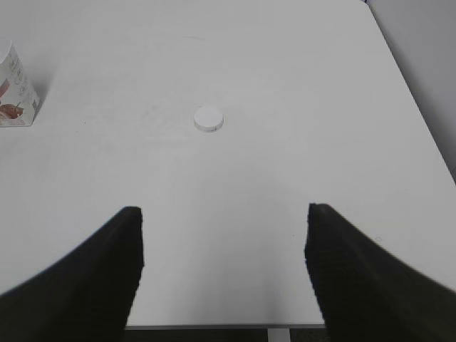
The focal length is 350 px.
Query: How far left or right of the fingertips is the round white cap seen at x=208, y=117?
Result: left: 18 mm
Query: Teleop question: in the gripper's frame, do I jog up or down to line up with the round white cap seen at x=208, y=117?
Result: down
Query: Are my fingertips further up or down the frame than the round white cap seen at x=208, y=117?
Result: down
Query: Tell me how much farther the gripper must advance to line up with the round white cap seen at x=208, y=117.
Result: roughly 354 mm
